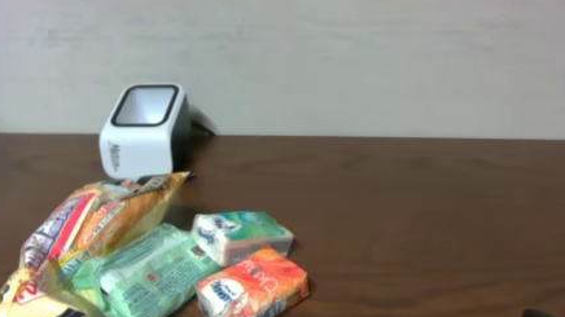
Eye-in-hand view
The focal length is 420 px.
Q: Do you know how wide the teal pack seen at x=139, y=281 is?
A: 0.062 meters
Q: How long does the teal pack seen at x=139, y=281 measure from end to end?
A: 0.090 meters
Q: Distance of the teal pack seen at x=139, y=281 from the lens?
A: 0.301 meters
